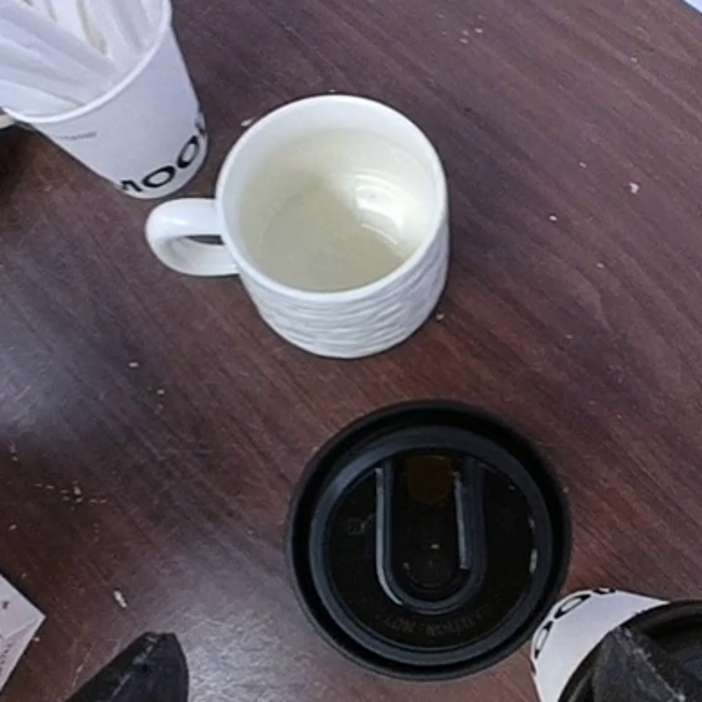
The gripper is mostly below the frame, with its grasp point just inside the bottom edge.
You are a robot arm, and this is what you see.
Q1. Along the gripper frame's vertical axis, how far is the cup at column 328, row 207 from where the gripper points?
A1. up 2.9 cm

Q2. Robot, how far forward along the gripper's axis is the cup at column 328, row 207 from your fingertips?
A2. 25.1 cm

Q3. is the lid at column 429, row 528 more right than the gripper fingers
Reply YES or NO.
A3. YES

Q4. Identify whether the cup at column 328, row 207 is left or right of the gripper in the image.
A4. left

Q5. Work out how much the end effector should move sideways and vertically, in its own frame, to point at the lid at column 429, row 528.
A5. right 1.2 cm, then down 2.9 cm

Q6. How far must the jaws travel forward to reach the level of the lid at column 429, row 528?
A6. 7.3 cm

